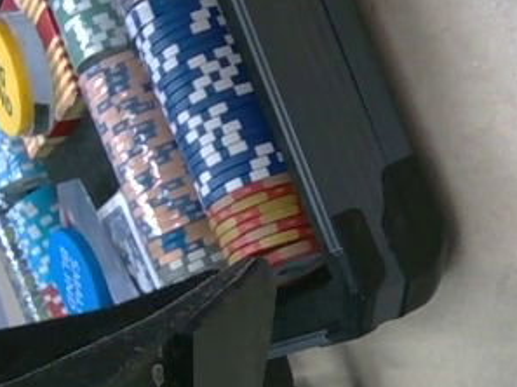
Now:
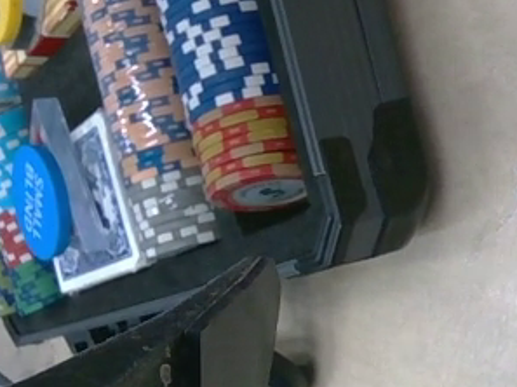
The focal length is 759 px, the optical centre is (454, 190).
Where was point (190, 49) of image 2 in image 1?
[194, 139]
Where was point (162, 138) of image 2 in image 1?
[182, 220]
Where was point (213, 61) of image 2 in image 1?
[217, 149]
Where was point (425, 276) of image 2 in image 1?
[456, 318]
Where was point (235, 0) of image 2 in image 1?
[230, 86]
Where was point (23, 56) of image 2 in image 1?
[42, 139]
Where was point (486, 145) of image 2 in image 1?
[497, 191]
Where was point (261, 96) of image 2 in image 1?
[269, 177]
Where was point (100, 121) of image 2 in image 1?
[122, 201]
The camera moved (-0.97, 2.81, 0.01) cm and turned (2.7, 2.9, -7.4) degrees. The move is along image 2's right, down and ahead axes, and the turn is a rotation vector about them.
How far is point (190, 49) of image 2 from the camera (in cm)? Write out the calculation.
Same point in image 1: (194, 139)
Lens distortion: small
With the camera's turn undone = (194, 139) rotated by (-2.7, -2.9, 7.4) degrees = (158, 138)
Disparity in y = 138 - 49 = 89 px
Pixels from centre = 138 - 190 = -52 px
Depth = (focal length * move down - pixels from centre * move ahead) / disparity = (759 * 2.81 - (-52) * 0.01) / 89 = (2132.79 - (-0.52)) / 89 = 2133.31 / 89 = 24.0 cm
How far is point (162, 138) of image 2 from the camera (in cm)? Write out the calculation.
Same point in image 1: (182, 220)
Lens distortion: small
With the camera's turn undone = (182, 220) rotated by (-2.7, -2.9, 7.4) degrees = (133, 218)
Disparity in y = 218 - 138 = 80 px
Pixels from centre = 218 - 190 = 28 px
Depth = (focal length * move down - pixels from centre * move ahead) / disparity = (759 * 2.81 - 28 * 0.01) / 80 = (2132.79 - 0.28) / 80 = 2132.51 / 80 = 26.7 cm
